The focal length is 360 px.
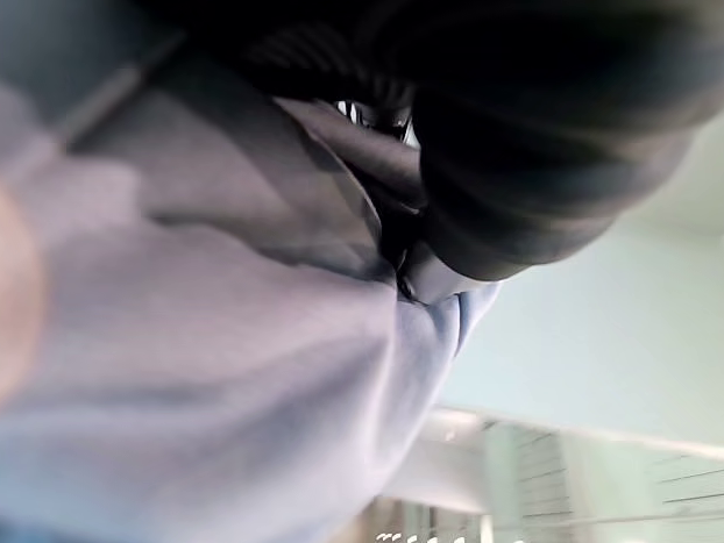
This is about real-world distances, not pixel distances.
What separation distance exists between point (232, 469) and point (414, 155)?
86 mm

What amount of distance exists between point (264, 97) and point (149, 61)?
0.026 m

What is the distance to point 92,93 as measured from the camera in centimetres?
7.1

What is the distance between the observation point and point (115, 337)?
68mm

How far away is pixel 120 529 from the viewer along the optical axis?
6.7 centimetres

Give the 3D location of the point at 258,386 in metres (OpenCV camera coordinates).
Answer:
(-0.022, 0.025, 0.078)

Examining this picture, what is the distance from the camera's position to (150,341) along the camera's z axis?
0.070m

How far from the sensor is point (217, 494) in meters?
0.074

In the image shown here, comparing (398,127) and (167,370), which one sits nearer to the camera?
(167,370)

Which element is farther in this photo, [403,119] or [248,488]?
[403,119]

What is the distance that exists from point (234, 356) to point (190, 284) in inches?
0.68

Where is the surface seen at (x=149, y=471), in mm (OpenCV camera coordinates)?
(-41, 38, 69)

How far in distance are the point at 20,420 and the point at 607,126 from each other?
0.342ft

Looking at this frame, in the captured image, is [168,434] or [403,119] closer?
[168,434]

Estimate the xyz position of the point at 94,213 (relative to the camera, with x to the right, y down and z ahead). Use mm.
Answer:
(-50, -11, 70)

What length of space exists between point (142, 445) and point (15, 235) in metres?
0.043

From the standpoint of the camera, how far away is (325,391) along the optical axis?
0.084 m

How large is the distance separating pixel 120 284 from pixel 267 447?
4.4 centimetres

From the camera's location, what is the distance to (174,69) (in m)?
0.078

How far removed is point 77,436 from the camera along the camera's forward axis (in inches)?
2.53

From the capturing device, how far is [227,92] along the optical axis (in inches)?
3.37
